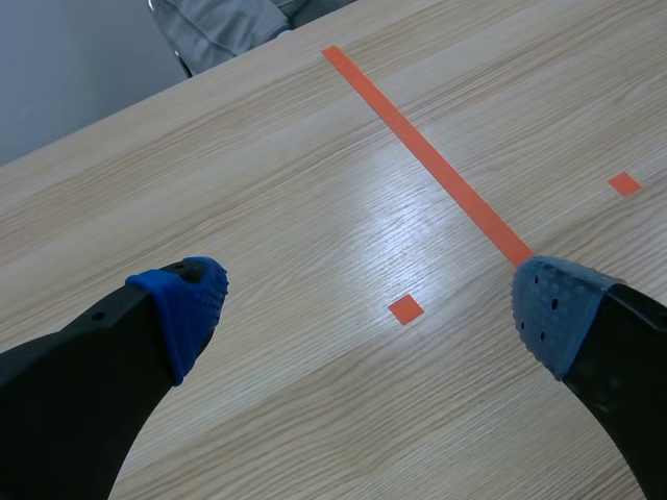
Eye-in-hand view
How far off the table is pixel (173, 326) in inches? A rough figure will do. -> ~9 inches
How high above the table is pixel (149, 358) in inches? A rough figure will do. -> ~9 inches
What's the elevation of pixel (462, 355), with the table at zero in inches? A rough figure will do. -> ~0 inches
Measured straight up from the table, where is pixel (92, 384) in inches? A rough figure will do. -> ~9 inches
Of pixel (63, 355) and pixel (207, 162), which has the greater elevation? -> pixel (63, 355)
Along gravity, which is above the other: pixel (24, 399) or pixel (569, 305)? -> pixel (24, 399)
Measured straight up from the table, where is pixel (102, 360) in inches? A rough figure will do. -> ~9 inches
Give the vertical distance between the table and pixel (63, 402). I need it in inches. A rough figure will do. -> ~10 inches
